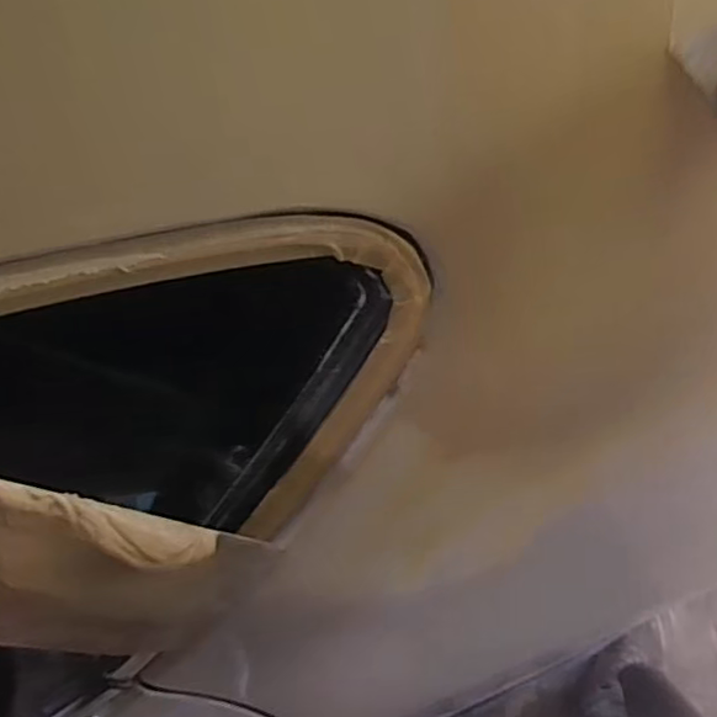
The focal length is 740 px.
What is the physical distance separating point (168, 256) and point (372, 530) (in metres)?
0.18

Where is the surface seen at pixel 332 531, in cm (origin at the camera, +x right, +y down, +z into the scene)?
(-1.1, 7.7, 33.2)

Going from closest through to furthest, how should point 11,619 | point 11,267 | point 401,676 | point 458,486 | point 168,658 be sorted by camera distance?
point 11,267 < point 11,619 < point 458,486 < point 168,658 < point 401,676

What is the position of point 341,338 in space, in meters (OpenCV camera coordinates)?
(-0.005, -0.007, 0.259)

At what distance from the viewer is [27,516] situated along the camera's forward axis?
0.723 ft

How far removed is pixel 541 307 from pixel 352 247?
3.23 inches

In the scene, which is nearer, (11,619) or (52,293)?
(52,293)

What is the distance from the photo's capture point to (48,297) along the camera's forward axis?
0.21m

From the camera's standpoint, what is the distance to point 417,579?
391 millimetres

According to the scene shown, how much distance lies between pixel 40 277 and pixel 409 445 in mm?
152

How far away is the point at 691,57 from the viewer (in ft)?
0.69

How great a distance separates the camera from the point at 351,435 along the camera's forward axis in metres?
0.29

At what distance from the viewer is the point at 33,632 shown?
0.873 feet

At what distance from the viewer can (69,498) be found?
0.23 metres

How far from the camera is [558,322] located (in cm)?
27.7

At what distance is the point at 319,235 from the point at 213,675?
0.28 meters

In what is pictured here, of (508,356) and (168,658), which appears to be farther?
(168,658)

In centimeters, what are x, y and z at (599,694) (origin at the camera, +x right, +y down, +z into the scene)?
(44.0, 61.0, 131.7)

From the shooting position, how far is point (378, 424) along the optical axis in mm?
286

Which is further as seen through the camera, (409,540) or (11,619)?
(409,540)

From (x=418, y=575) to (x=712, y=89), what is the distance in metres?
0.27

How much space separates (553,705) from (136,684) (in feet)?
4.33

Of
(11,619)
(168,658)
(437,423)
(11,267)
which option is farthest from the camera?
(168,658)
